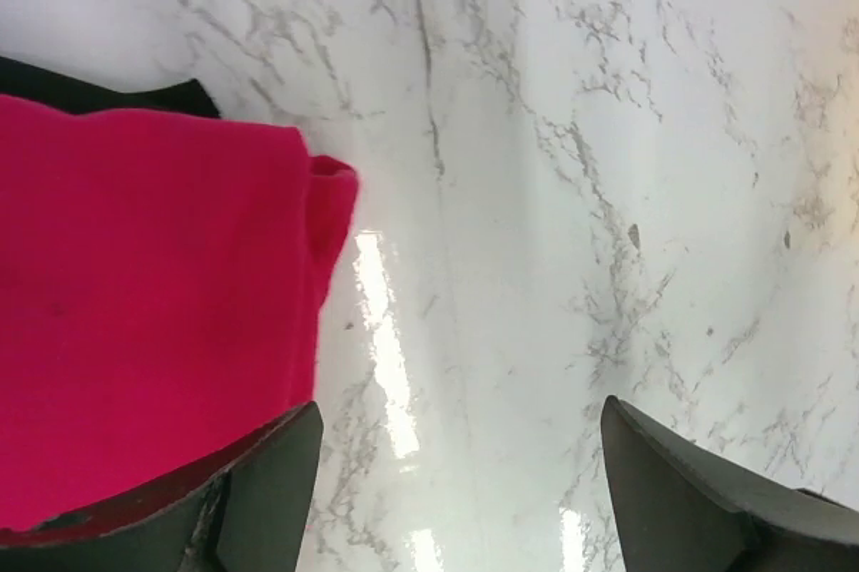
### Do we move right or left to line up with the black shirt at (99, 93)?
Left.

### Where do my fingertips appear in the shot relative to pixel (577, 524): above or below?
Above.

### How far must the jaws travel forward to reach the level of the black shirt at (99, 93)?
0.107 m.

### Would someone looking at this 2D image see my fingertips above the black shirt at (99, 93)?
No.

